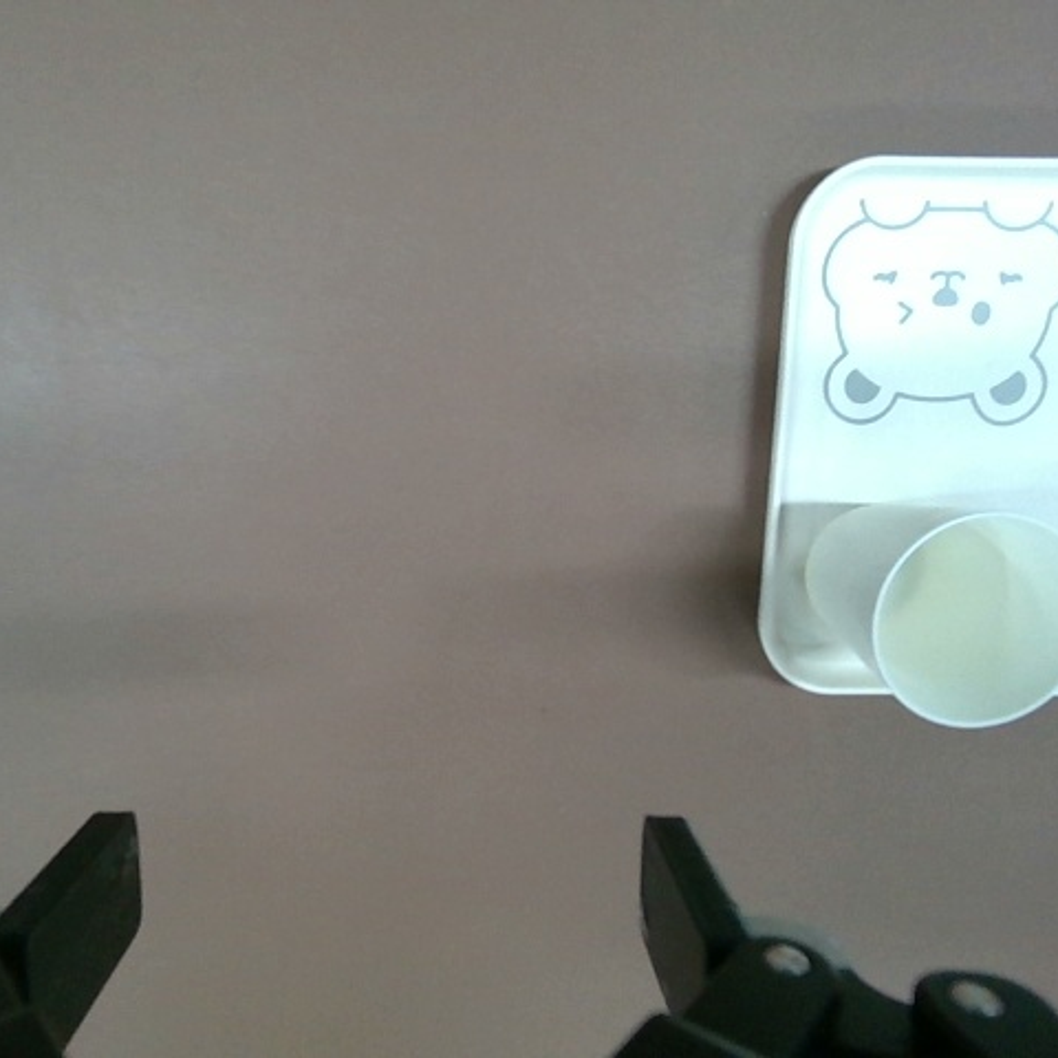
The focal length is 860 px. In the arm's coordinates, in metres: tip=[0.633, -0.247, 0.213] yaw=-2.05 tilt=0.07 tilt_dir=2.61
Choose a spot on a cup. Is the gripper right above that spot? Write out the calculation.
Cup: pixel (962, 605)
Where the gripper would land: (422, 604)
Offset right in the picture ≈ 0.233 m
Offset up in the picture ≈ -0.002 m
Picture right, in the arm's axes = (cos(yaw), sin(yaw)) = (cos(-2.05), sin(-2.05)) = (-0.461, -0.887)
Picture up, in the arm's axes = (-sin(yaw), cos(yaw)) = (0.887, -0.461)
Move = offset right × picture right + offset up × picture up = 0.233 × (-0.461, -0.887) + (-0.002) × (0.887, -0.461) = (-0.109, -0.206) m
New position = tip + move = (0.633, -0.247) + (-0.109, -0.206) = (0.524, -0.453) m
Distance to move = √((-0.109)² + (-0.206)²) = 0.233 m
Lined up (within 0.02 m)? 0.233 ≥ 0.02, so no
